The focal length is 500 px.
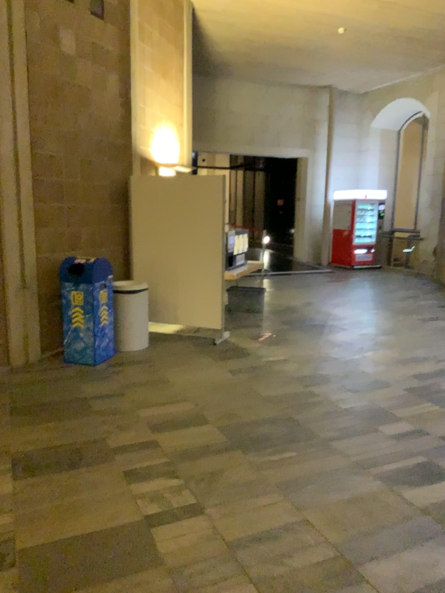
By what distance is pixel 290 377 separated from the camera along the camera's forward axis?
4559 mm

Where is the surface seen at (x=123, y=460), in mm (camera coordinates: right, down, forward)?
(-605, 1049, 3041)

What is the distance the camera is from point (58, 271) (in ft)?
16.4

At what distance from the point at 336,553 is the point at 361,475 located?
2.48ft

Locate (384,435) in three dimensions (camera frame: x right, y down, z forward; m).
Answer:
(1.13, 1.01, 3.45)

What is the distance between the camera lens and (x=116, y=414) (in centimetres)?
373

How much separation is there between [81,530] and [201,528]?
582 mm

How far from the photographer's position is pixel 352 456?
3.15 m

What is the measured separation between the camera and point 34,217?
190 inches

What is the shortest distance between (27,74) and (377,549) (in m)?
4.64

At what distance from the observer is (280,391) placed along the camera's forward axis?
4.24 metres

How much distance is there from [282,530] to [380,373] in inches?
101

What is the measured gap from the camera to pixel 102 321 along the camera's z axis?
489 cm

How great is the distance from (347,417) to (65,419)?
2100mm

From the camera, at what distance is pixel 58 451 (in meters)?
3.13

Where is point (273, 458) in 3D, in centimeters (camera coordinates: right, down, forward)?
(33, 106, 311)

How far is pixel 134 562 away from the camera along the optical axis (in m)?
2.18

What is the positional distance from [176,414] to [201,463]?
2.49ft
